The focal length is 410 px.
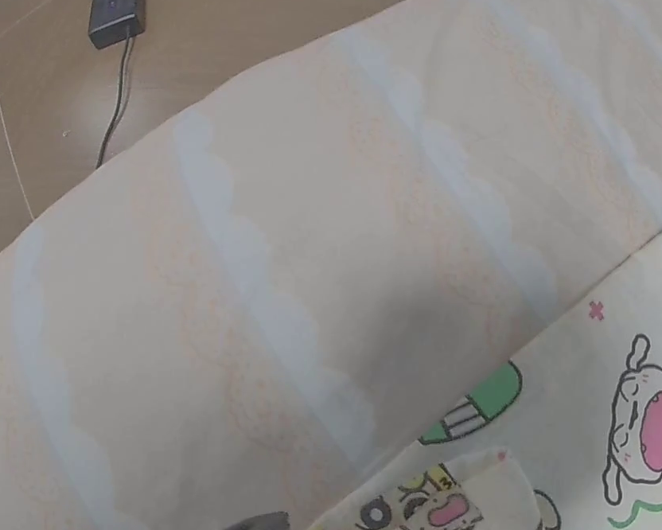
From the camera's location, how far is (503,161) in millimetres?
144

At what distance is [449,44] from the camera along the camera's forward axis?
0.17m

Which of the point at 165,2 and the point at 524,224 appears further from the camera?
the point at 165,2

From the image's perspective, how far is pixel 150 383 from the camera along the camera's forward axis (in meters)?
0.13

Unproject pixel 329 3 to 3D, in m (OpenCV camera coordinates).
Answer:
(-0.031, -0.494, 0.750)

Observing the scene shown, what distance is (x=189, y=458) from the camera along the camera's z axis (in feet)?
0.39

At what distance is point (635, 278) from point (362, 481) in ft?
0.39

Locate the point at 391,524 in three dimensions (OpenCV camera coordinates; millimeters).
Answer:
(13, 74, 105)

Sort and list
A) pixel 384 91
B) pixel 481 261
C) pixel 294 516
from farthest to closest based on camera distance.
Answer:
1. pixel 384 91
2. pixel 481 261
3. pixel 294 516

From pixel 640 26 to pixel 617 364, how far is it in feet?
0.63

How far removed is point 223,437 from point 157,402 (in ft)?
0.08

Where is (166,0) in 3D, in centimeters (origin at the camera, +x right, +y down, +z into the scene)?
(-35.4, -51.4, 77.6)

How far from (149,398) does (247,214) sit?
6.4 cm

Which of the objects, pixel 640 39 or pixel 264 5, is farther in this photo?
pixel 264 5

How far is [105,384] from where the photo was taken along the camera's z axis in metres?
0.13

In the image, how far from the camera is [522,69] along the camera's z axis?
159 millimetres

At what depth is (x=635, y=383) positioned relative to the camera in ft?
0.36

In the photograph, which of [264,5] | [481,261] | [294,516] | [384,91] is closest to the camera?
[294,516]

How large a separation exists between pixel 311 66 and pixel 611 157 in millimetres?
130

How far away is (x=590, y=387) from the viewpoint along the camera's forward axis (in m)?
0.11

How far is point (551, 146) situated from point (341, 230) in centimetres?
8.9

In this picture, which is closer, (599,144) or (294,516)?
(294,516)

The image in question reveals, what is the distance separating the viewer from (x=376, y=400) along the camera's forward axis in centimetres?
12.0
